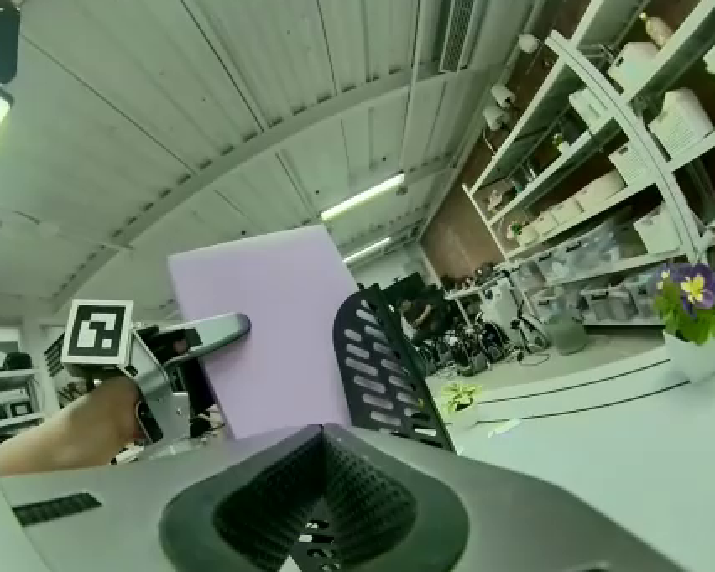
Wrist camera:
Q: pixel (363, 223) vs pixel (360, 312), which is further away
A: Pixel (363, 223).
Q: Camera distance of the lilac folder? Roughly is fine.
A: 1ft.
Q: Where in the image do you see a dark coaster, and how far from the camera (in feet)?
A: Dark coaster not visible.
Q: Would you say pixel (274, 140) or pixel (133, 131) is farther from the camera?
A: Pixel (274, 140).
